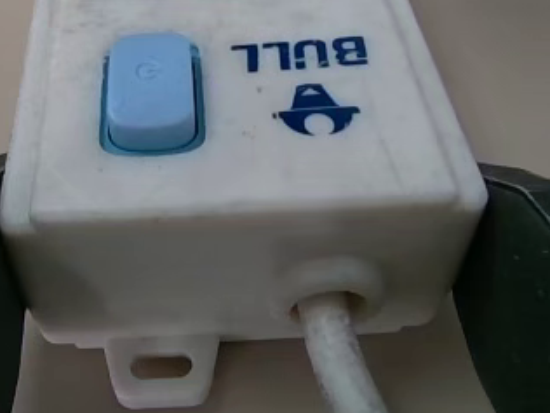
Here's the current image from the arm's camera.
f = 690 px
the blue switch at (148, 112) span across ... 0.4 inches
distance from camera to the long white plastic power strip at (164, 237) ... 3.0 inches
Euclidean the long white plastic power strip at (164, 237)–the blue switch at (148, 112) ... 0.6 inches
